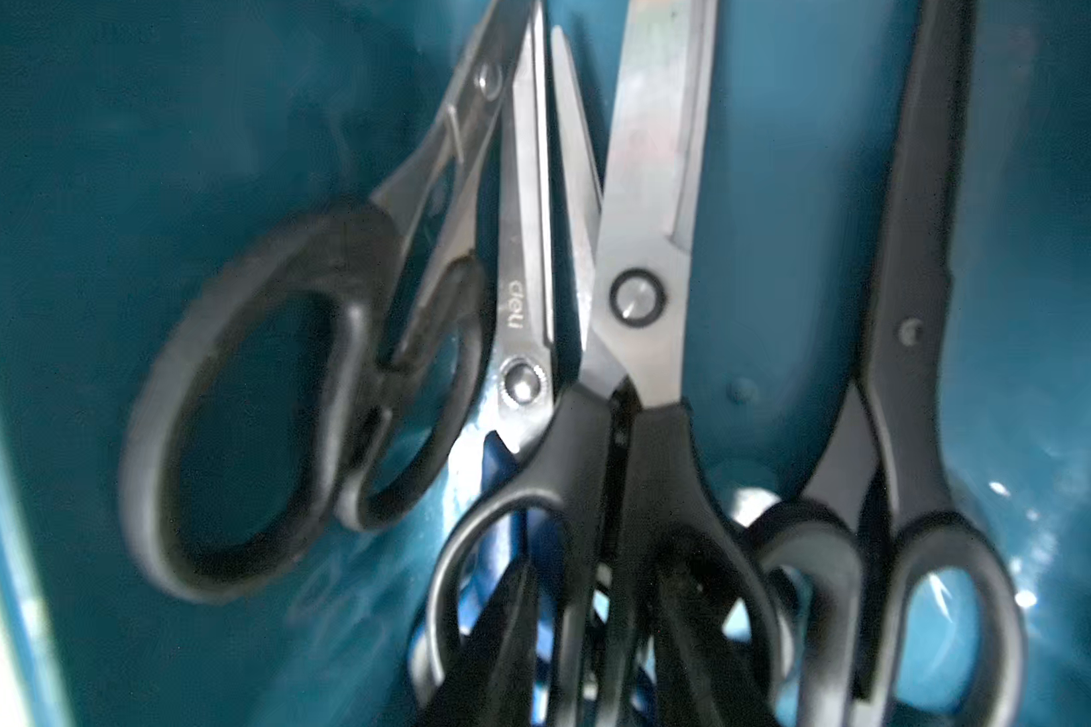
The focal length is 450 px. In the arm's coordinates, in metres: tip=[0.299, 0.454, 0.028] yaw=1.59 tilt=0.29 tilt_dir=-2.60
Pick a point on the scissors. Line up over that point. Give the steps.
Scissors: at (642, 297)
Where the gripper would land: (579, 582)
Gap right in the image ~ 0.011 m
Gap up in the image ~ 0.058 m
Image right, in the arm's axes = (cos(yaw), sin(yaw)) = (cos(1.59), sin(1.59)) = (-0.019, 1.000)
Image up, in the arm's axes = (-sin(yaw), cos(yaw)) = (-1.000, -0.019)
Move = gap right * image right + gap up * image up = 0.011 * (-0.019, 1.000) + 0.058 * (-1.000, -0.019) = (-0.058, 0.010) m
Target = tip + move = (0.299, 0.454) + (-0.058, 0.010) = (0.241, 0.464) m
Length of the move = sqrt((-0.058)**2 + 0.010**2) = 0.059 m
Lined up already (within 0.02 m)? 0.059 >= 0.02, so no
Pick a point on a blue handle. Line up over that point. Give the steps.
Blue handle: at (494, 468)
Where the gripper would land: (579, 582)
Gap right in the image ~ -0.018 m
Gap up in the image ~ 0.023 m
Image right, in the arm's axes = (cos(yaw), sin(yaw)) = (cos(1.59), sin(1.59)) = (-0.019, 1.000)
Image up, in the arm's axes = (-sin(yaw), cos(yaw)) = (-1.000, -0.019)
Move = gap right * image right + gap up * image up = -0.018 * (-0.019, 1.000) + 0.023 * (-1.000, -0.019) = (-0.023, -0.018) m
Target = tip + move = (0.299, 0.454) + (-0.023, -0.018) = (0.276, 0.436) m
Length of the move = sqrt((-0.023)**2 + (-0.018)**2) = 0.029 m
Lined up already (within 0.02 m)? 0.029 >= 0.02, so no
